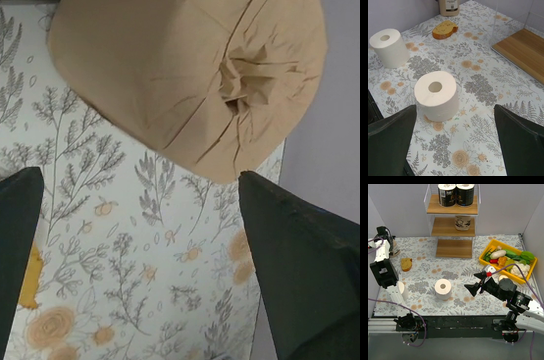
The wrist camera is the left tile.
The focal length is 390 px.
**Question:** Do we move right or left to line up with the tan roll at 189,51?
**Answer:** Right

**Question:** From the tips of the fingers, how far forward along the approach axis is the tan roll at 189,51? Answer in centimetres. Roughly is fine.
**Answer:** 4 centimeters

